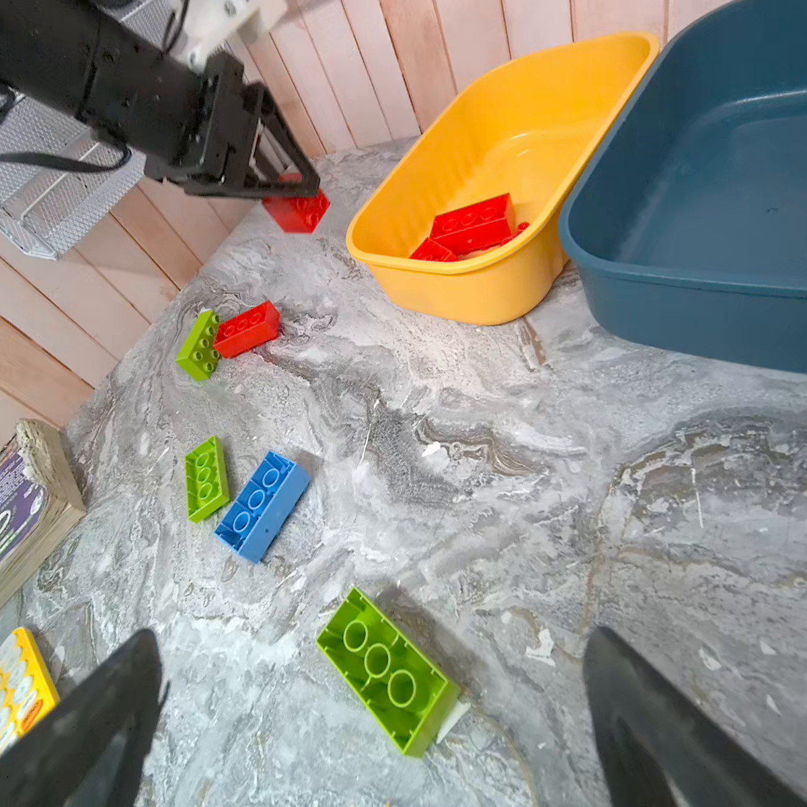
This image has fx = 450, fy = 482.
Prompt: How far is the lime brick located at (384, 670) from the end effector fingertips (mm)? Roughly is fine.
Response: That's about 139 millimeters.

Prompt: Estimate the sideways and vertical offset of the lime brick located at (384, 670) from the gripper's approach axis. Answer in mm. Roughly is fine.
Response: Move 3 millimeters right and 117 millimeters down.

